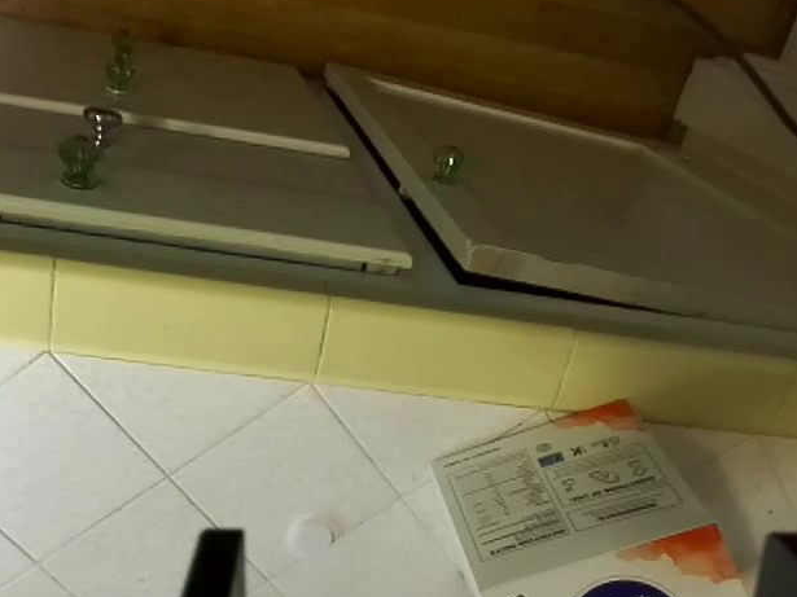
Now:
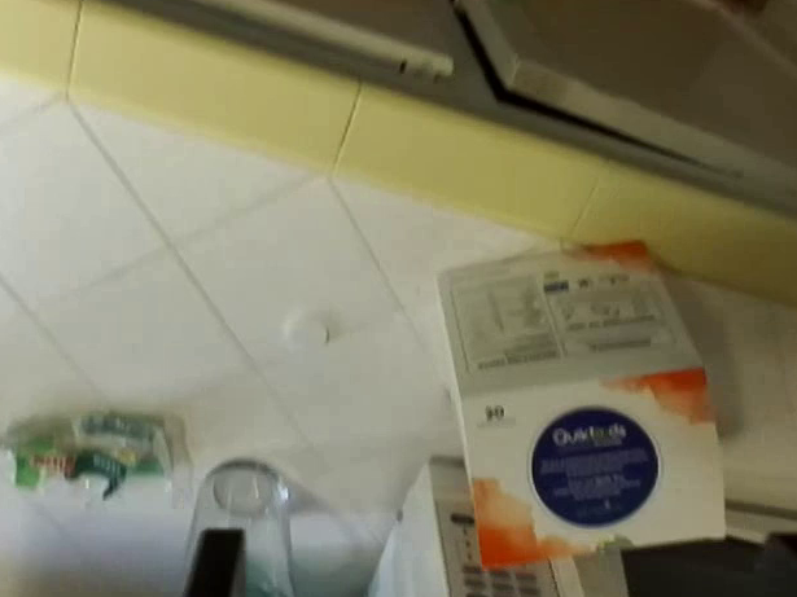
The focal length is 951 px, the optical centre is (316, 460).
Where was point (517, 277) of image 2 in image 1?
[511, 454]
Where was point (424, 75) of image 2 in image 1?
[386, 272]
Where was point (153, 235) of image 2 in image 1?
[147, 467]
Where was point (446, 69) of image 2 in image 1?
[405, 263]
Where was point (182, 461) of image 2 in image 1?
out of view
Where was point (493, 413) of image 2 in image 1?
out of view
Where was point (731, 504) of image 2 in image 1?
out of view
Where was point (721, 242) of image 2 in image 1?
[701, 389]
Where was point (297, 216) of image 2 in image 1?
[286, 428]
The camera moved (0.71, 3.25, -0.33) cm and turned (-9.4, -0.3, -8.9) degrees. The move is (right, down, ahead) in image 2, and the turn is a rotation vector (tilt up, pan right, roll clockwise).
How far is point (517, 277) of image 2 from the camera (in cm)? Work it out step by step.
Match in image 1: (511, 454)
Lens distortion: small
Corrected for the turn = (511, 454) rotated by (9.4, 0.3, 8.9) degrees = (529, 328)
Shift in y = 328 - 277 = 51 px
Pixels from centre = 328 - 460 = -132 px
Depth = (focal length * move down - pixels from centre * move ahead) / shift = (951 * 3.25 - (-132) * (-0.33)) / 51 = (3090.75 - 43.56) / 51 = 3047.19 / 51 = 59.7 cm
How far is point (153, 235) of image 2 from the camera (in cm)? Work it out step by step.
Match in image 1: (147, 467)
Lens distortion: small
Corrected for the turn = (147, 467) rotated by (9.4, 0.3, 8.9) degrees = (163, 284)
Shift in y = 284 - 235 = 49 px
Pixels from centre = 284 - 460 = -176 px
Depth = (focal length * move down - pixels from centre * move ahead) / shift = (951 * 3.25 - (-176) * (-0.33)) / 49 = (3090.75 - 58.08) / 49 = 3032.67 / 49 = 61.9 cm
